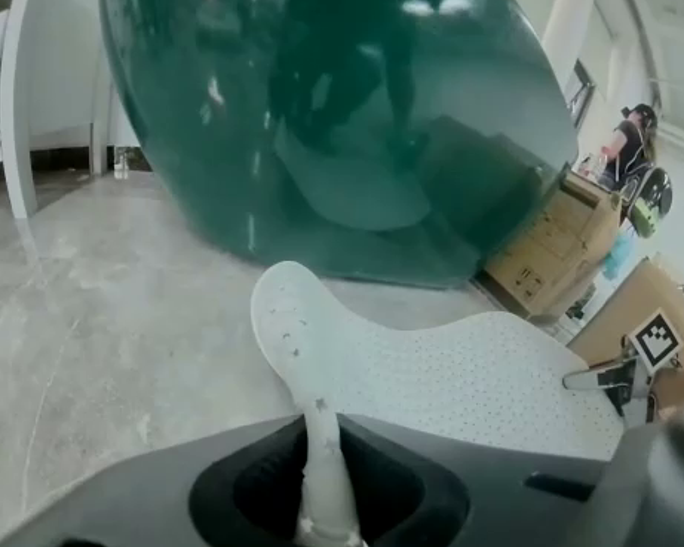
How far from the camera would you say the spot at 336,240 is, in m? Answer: about 0.386 m
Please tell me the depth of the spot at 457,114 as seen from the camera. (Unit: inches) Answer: about 10.7 in
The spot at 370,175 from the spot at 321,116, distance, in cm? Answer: about 10.6 cm
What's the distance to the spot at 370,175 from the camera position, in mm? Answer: about 315 mm
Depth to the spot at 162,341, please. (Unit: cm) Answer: about 20.5 cm
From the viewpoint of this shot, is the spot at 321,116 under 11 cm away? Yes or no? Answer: no
